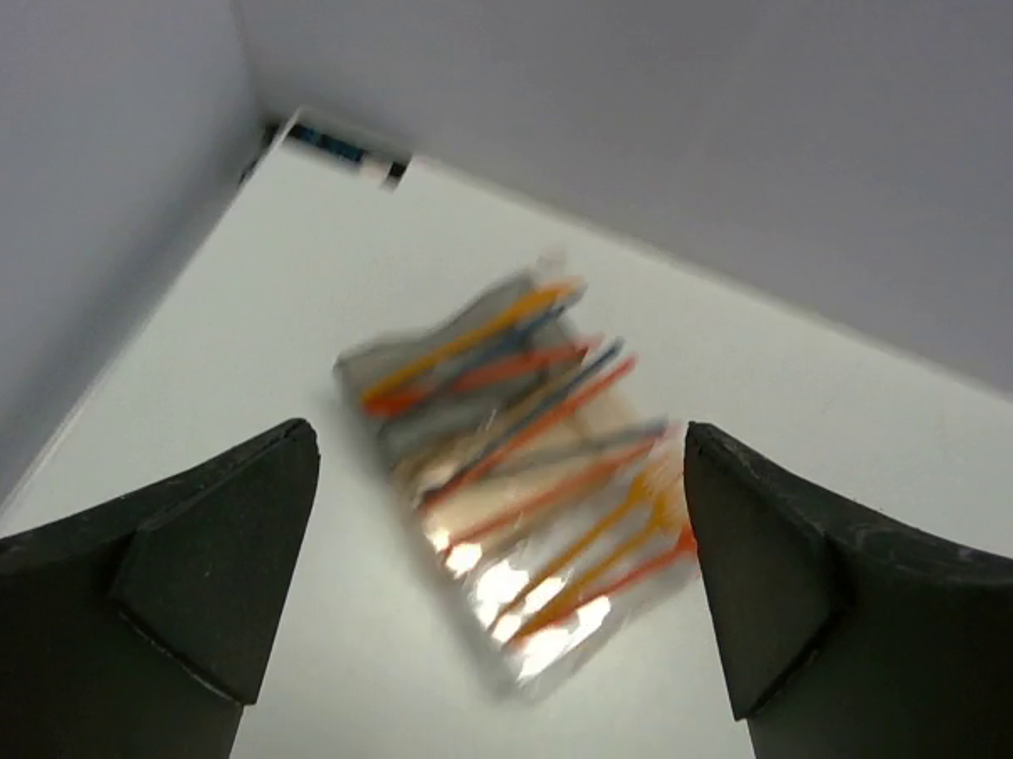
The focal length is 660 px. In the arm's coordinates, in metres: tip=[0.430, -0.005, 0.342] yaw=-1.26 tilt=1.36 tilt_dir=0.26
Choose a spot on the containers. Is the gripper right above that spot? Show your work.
Containers: pixel (538, 655)
Where the gripper would land: (407, 609)
Gap right in the picture ≈ 0.089 m
Gap up in the picture ≈ -0.027 m
Picture right, in the arm's axes = (cos(yaw), sin(yaw)) = (cos(-1.26), sin(-1.26)) = (0.306, -0.952)
Picture up, in the arm's axes = (-sin(yaw), cos(yaw)) = (0.952, 0.306)
Move = gap right × picture right + gap up × picture up = 0.089 × (0.306, -0.952) + (-0.027) × (0.952, 0.306) = (0.002, -0.093) m
Target = tip + move = (0.430, -0.005) + (0.002, -0.093) = (0.432, -0.098) m
Length of the move = √(0.002² + (-0.093)²) = 0.093 m
Lined up (within 0.02 m)? 0.093 ≥ 0.02, so no
